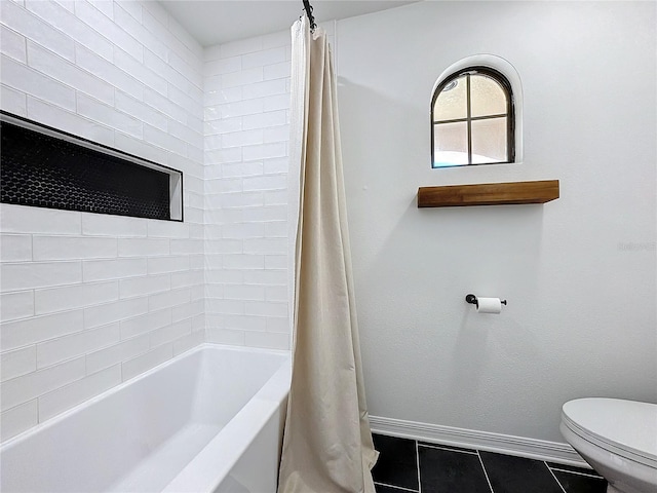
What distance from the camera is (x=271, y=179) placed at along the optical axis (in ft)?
6.17

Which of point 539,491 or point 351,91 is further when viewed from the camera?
point 351,91

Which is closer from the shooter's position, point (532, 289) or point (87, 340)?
point (87, 340)

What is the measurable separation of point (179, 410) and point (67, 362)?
0.69m

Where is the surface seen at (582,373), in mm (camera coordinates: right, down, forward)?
(1267, 632, 1530)

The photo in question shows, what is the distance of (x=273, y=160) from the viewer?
1.88 metres

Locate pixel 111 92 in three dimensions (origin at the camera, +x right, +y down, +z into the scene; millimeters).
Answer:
(-981, -693, 1386)

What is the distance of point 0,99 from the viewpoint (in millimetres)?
1002

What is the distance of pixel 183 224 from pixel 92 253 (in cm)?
57

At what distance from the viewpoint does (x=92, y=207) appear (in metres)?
1.34

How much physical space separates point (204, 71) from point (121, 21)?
60cm

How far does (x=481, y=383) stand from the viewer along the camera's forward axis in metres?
1.65

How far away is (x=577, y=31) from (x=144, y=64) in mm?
2173

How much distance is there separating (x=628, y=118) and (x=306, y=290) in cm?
173

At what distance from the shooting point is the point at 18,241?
3.44 ft

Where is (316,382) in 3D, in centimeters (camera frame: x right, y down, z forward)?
(-5, 57, 128)

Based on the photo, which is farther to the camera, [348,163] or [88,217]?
[348,163]

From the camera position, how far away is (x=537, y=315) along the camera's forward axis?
1.58 metres

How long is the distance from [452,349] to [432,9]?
1.87 meters

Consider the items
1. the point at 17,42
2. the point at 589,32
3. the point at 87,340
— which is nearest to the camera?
the point at 17,42

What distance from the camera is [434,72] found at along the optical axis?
66.5 inches

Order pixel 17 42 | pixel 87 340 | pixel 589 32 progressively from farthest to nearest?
1. pixel 589 32
2. pixel 87 340
3. pixel 17 42

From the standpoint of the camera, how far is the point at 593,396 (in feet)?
5.01
